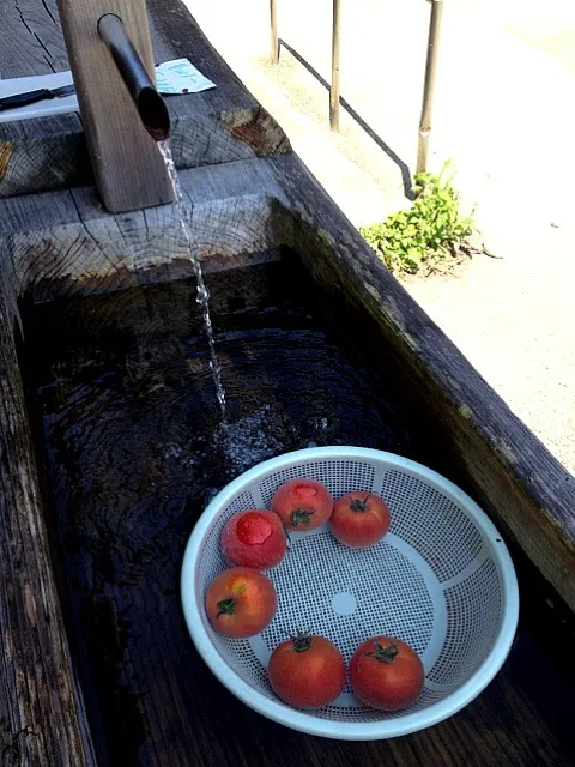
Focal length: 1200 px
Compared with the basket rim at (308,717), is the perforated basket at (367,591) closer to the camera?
No.
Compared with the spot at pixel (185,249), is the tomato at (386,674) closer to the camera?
Yes.
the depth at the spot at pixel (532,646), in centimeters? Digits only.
132.0
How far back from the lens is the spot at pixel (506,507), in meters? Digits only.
1.358
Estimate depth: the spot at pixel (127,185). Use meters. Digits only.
1.775
